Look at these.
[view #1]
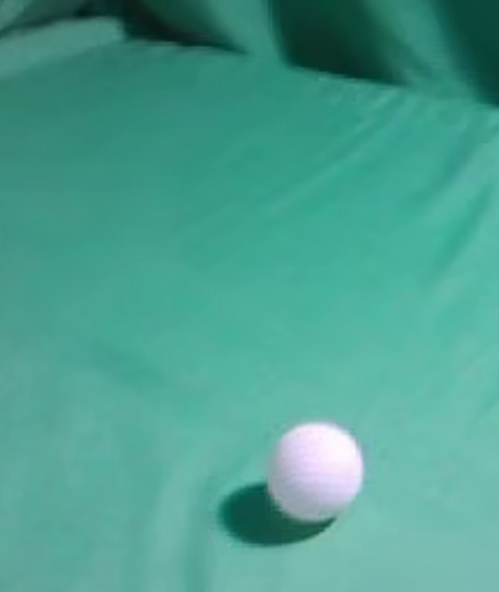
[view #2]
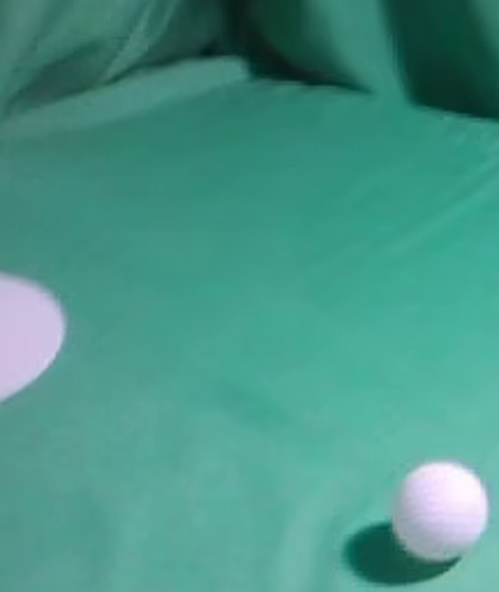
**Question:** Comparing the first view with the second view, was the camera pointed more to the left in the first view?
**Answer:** no

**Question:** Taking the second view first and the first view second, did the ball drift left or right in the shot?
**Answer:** left

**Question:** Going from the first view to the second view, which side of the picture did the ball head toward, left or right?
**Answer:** right

